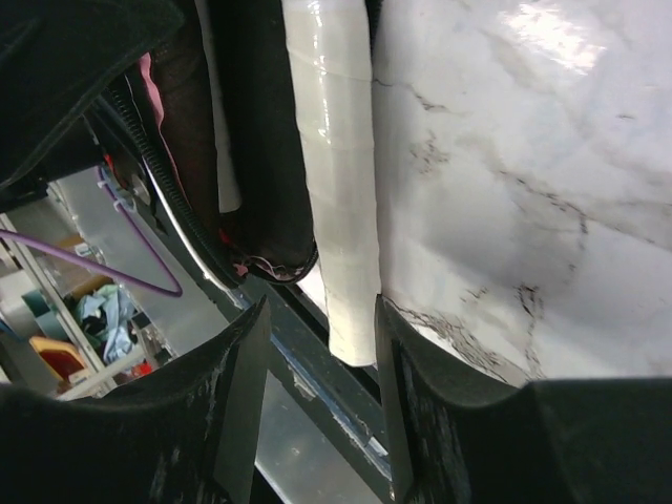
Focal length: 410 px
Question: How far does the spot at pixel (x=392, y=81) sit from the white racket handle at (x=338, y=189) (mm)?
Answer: 41 mm

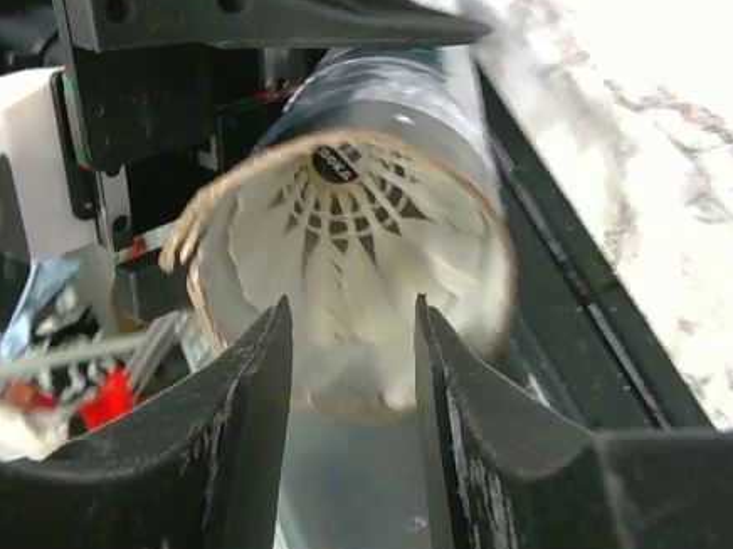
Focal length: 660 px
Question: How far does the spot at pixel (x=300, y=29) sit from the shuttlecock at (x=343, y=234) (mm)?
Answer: 74 mm

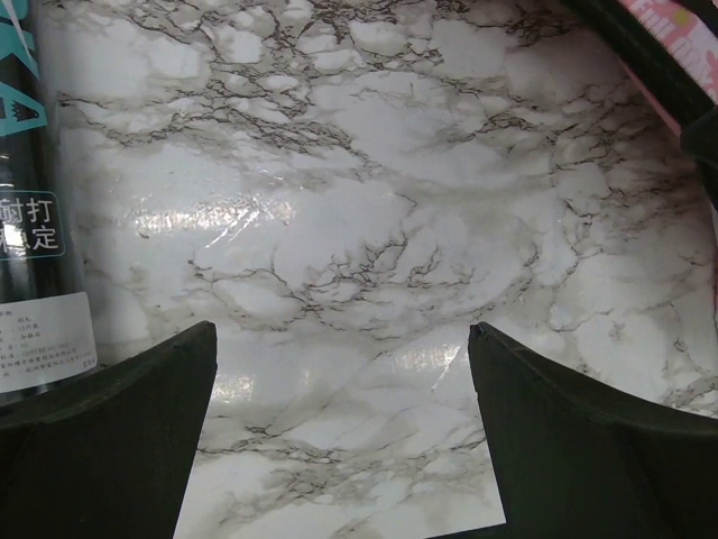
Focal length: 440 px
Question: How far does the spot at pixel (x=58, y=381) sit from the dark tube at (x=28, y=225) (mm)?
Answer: 82 mm

